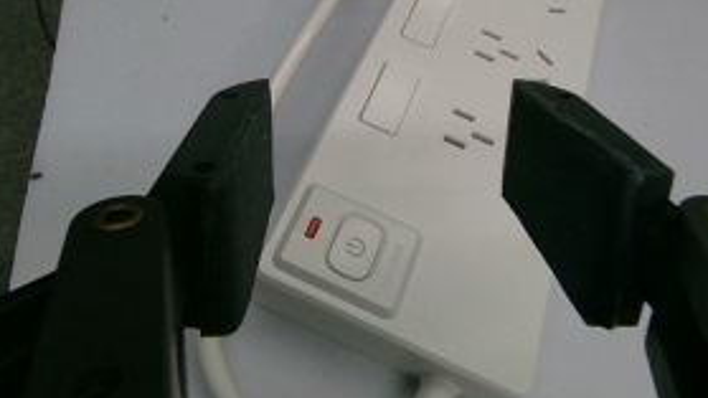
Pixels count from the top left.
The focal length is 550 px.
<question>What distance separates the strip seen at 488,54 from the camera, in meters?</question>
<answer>Roughly 0.215 meters.</answer>
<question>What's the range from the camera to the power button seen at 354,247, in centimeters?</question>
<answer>Roughly 16.0 centimeters.</answer>
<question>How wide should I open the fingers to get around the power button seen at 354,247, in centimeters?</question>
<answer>Roughly 1.3 centimeters.</answer>
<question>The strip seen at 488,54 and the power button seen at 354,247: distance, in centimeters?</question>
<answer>Roughly 9.8 centimeters.</answer>
